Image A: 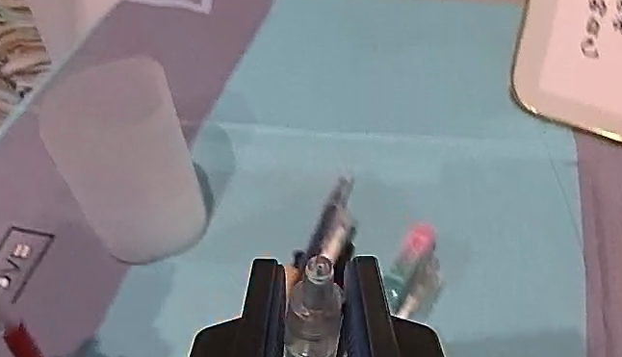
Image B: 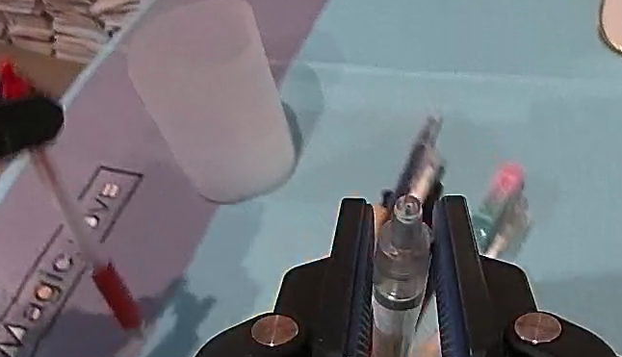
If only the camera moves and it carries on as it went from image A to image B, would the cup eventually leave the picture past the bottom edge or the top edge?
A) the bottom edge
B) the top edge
B
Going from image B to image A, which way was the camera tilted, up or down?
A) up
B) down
A
